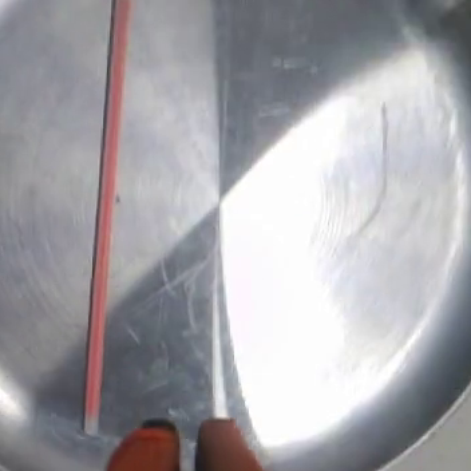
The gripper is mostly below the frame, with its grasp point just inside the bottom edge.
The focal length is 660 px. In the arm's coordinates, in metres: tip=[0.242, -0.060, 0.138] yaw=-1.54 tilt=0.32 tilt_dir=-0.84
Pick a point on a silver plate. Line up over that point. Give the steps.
Silver plate: at (325, 204)
Where the gripper would land: (110, 331)
Offset right in the picture ~ 0.079 m
Offset up in the picture ~ 0.044 m
Picture right, in the arm's axes = (cos(yaw), sin(yaw)) = (cos(-1.54), sin(-1.54)) = (0.031, -1.000)
Picture up, in the arm's axes = (-sin(yaw), cos(yaw)) = (1.000, 0.031)
Move = offset right * picture right + offset up * picture up = 0.079 * (0.031, -1.000) + 0.044 * (1.000, 0.031) = (0.046, -0.078) m
Target = tip + move = (0.242, -0.060) + (0.046, -0.078) = (0.288, -0.138) m
Distance to move = sqrt(0.046**2 + (-0.078)**2) = 0.091 m
Already lined up (within 0.02 m)? 0.091 >= 0.02, so no
